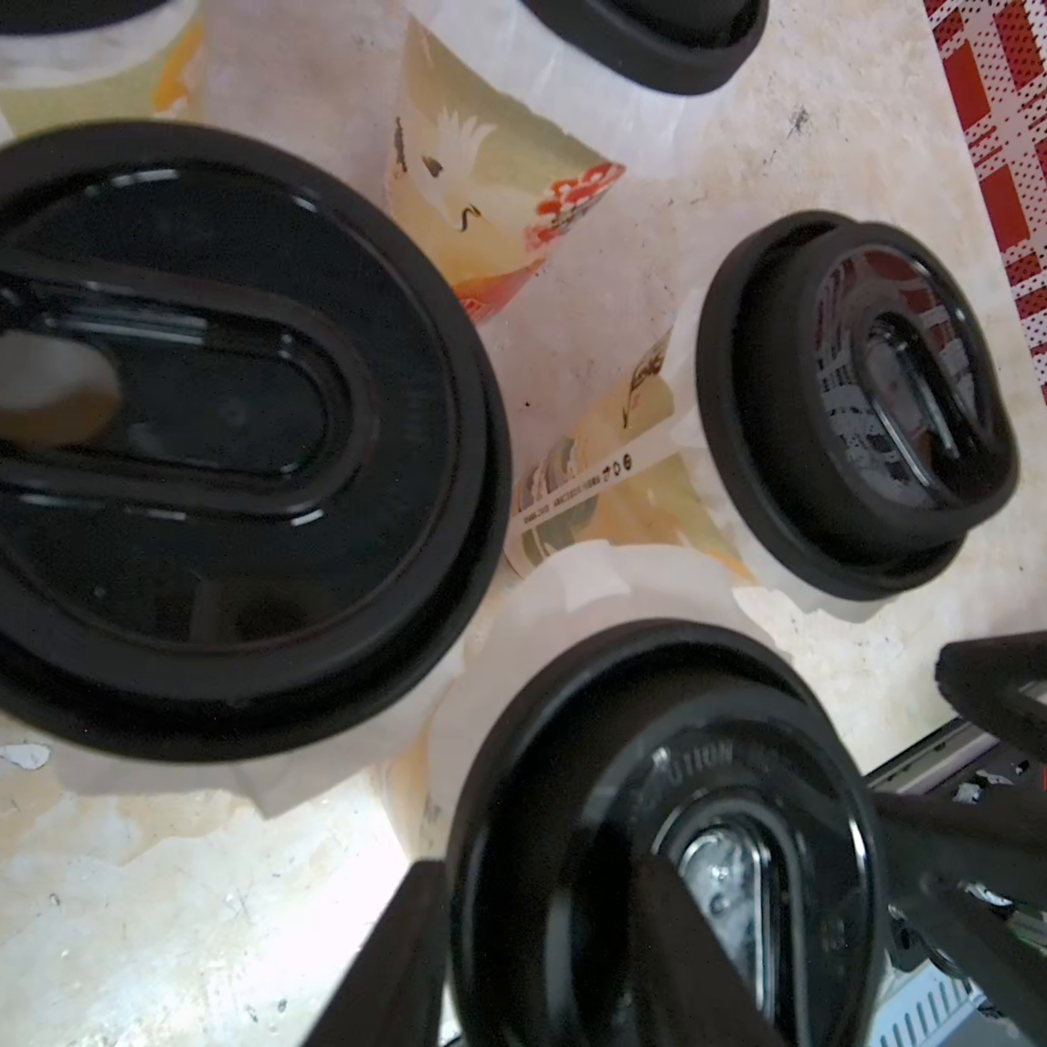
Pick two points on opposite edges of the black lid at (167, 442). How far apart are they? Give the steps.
Actual span ≈ 7.8 cm
Endpoints: (137, 755), (198, 127)
Span in pixels = √((198 − 137)² + (755 − 127)²) = 631 px
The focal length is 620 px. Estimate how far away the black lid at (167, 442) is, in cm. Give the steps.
Depth = focal length × actual span ÷ span in pixels = 620 × 7.8 ÷ 631 = 7.7 cm
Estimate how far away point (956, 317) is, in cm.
15.2
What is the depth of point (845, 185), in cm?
44.7
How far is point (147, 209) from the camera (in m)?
0.079
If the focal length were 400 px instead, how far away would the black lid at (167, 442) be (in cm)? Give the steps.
Depth = focal length × actual span ÷ span in pixels = 400 × 7.8 ÷ 631 = 4.9 cm
